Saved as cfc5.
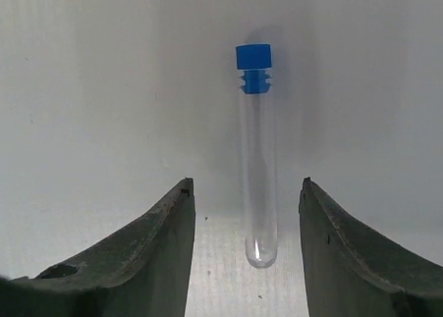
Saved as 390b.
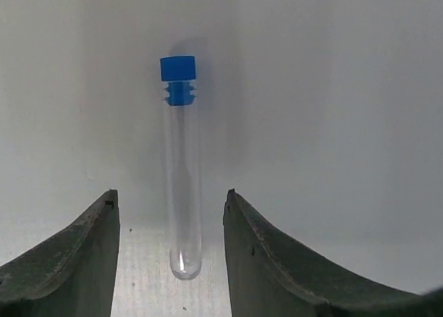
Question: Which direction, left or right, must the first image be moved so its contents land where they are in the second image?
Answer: Left

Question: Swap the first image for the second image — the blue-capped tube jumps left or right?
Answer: Left

